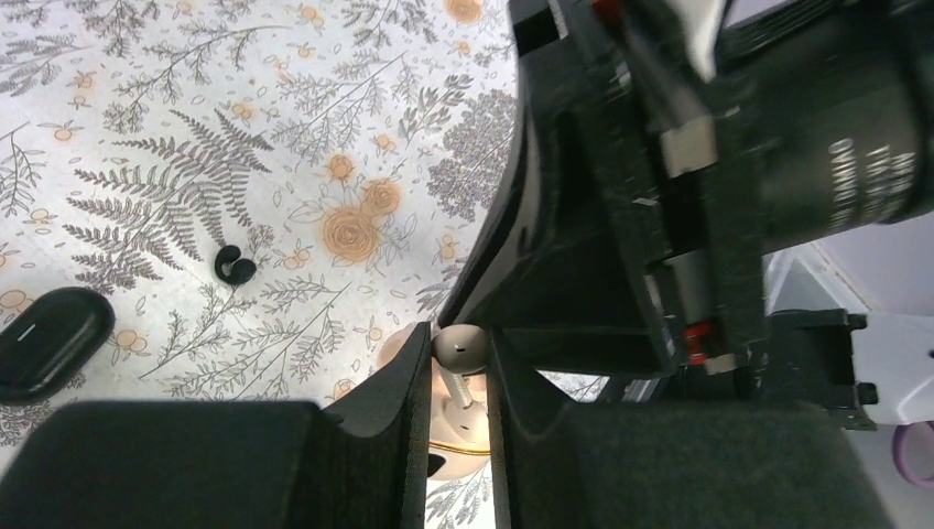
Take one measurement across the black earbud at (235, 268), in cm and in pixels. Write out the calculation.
Physical size ≈ 2.6 cm
Edge pixels: (218, 253), (247, 280)
Size in the image = √((247 - 218)² + (280 - 253)²) = 40 px
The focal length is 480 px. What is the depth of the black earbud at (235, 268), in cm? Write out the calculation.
Depth = focal length × physical size / size in the image = 480 × 2.6 / 40 = 31.2 cm
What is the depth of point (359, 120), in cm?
38.9
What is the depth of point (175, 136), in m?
0.326
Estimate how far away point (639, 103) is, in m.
0.081
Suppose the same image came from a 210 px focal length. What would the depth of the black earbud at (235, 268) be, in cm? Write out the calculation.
Depth = focal length × physical size / size in the image = 210 × 2.6 / 40 = 13.7 cm
